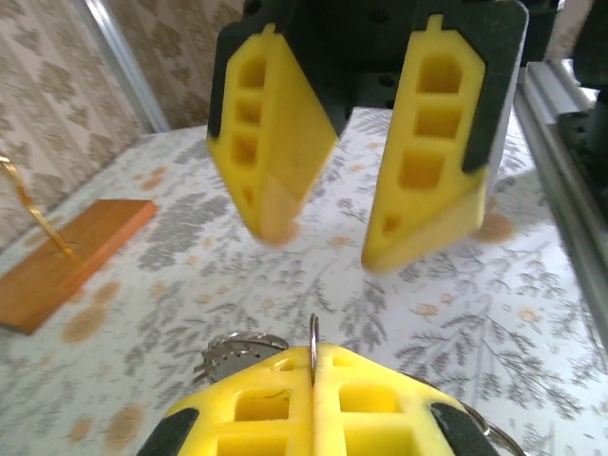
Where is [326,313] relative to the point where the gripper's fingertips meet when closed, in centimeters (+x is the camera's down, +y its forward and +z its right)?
(3.5, 20.9, 1.4)

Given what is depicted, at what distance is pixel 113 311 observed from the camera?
14.66 inches

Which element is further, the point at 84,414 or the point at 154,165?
the point at 154,165

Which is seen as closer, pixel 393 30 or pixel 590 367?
pixel 393 30

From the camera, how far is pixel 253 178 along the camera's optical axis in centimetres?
11.4

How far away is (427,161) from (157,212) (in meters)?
0.48

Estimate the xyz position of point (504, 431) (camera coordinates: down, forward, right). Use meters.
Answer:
(0.114, 0.205, 0.111)

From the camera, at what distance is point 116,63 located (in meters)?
0.74

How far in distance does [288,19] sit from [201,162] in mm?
525

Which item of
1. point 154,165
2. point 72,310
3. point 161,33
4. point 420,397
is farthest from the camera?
point 161,33

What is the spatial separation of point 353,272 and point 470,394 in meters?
0.14

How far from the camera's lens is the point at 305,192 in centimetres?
13.8

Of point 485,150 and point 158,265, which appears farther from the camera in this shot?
point 158,265

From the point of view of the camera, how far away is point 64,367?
1.082 ft

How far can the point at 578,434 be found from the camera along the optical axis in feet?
0.64

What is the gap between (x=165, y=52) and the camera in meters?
0.73

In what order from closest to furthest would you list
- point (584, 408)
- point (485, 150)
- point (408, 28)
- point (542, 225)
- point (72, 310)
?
point (485, 150), point (408, 28), point (584, 408), point (542, 225), point (72, 310)

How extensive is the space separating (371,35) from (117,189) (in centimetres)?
59.3

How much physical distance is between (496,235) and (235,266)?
0.25m

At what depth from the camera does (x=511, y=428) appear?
0.20 m

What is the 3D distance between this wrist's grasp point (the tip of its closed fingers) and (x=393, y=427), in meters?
0.04

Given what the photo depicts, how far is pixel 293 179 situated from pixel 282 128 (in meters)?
0.02

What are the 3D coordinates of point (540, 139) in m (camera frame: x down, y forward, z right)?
(-0.101, 0.415, 0.264)

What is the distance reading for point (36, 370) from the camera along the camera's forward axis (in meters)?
0.34

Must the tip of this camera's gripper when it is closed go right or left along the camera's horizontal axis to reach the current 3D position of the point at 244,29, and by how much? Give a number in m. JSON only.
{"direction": "left", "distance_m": 0.022}

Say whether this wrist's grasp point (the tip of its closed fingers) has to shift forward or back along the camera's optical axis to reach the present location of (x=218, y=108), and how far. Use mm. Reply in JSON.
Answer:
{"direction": "forward", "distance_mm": 27}

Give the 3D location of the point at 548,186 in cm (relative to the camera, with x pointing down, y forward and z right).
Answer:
(-4.0, 35.1, 23.1)
